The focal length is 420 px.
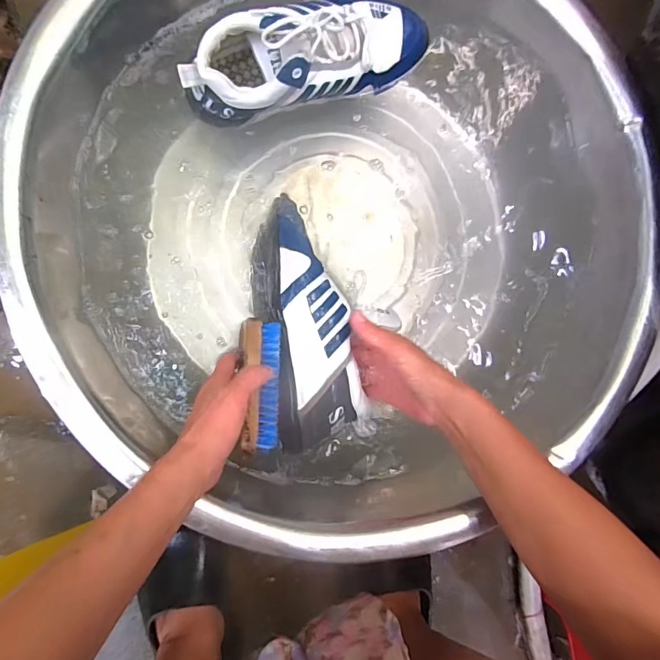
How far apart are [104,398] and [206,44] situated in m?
0.338

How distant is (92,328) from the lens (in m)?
0.408

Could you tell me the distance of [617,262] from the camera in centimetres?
48.0

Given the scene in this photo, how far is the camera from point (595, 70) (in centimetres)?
45.5

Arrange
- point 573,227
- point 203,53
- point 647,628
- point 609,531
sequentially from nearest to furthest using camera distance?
point 647,628 → point 609,531 → point 203,53 → point 573,227

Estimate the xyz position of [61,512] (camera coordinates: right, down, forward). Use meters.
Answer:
(-0.323, 0.218, 0.489)

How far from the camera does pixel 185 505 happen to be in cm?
31.5

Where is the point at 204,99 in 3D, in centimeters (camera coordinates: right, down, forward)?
(-13.5, -24.4, 42.6)

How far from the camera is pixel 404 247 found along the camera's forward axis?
0.546 meters

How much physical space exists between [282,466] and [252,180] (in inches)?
13.47

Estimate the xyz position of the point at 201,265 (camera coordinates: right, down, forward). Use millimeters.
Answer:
(-158, -78, 492)

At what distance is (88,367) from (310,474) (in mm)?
246

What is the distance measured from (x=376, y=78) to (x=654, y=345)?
0.409 metres

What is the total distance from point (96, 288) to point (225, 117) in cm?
22.8

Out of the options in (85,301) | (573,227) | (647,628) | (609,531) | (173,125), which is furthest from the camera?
(573,227)

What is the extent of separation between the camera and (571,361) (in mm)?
486

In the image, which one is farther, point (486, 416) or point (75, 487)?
point (75, 487)

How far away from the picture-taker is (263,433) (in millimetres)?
399

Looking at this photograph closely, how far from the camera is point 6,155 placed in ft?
1.113

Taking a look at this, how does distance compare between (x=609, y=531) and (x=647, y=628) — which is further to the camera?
(x=609, y=531)

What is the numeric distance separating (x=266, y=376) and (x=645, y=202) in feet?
1.438

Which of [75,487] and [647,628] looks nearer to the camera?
[647,628]

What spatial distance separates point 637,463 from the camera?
1.822 ft
